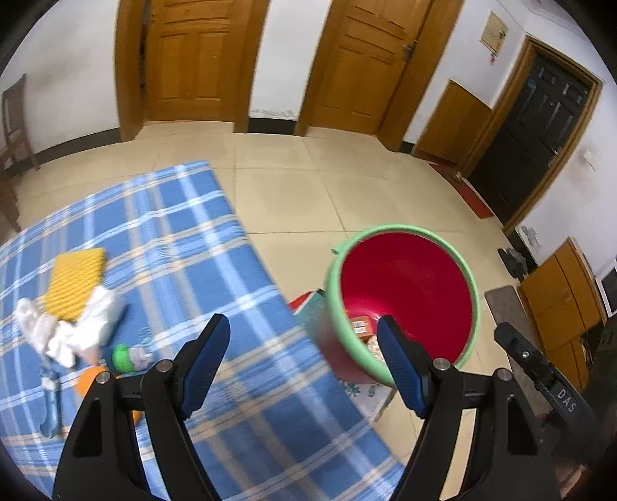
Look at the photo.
> What's the camera's distance to pixel 314,184? A rough figure will do.
1.3 m
> What's the camera's distance to pixel 231,128? A rough figure will do.
1.5 m
> What's the camera's distance to pixel 341,174? A rough figure will do.
1.4 m
> What's the camera's distance to pixel 474,320? A rough figure will do.
0.3 m
> What's the camera's distance to pixel 447,204? A rough figure will do.
1.6 m
> What's the camera's distance to pixel 350,76? A rough figure will do.
1.5 m
> What is the Euclidean distance between pixel 174,366 and pixel 314,184? A rough figure will do.
1.3 m
